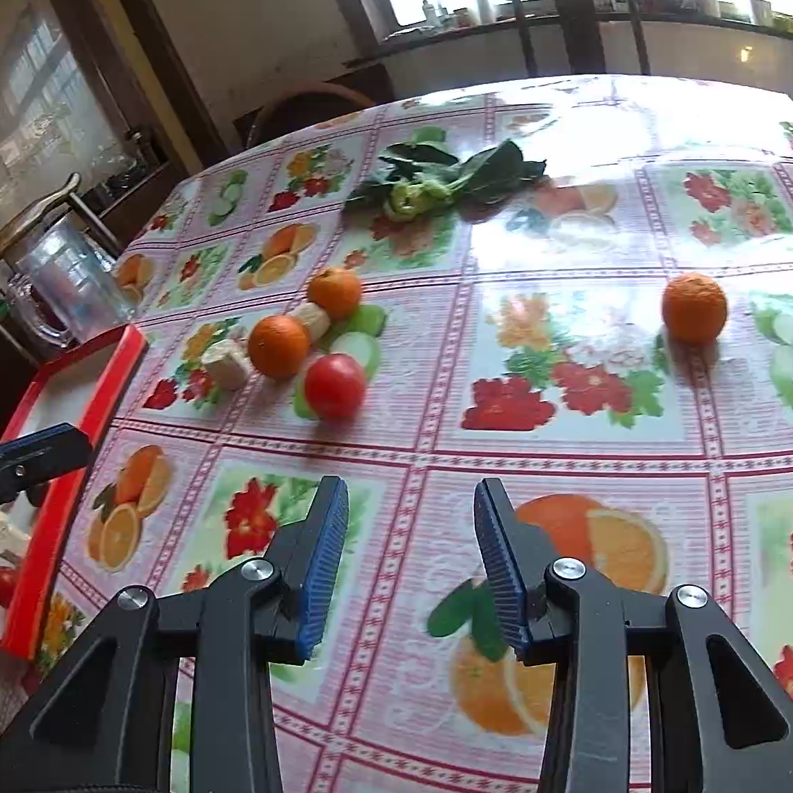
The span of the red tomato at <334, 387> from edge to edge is 30 mm.
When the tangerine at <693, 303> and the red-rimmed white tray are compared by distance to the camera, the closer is the tangerine.
